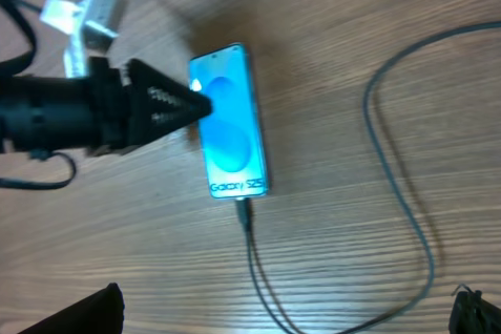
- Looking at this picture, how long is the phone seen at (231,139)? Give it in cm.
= 14.5
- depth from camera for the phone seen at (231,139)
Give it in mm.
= 339
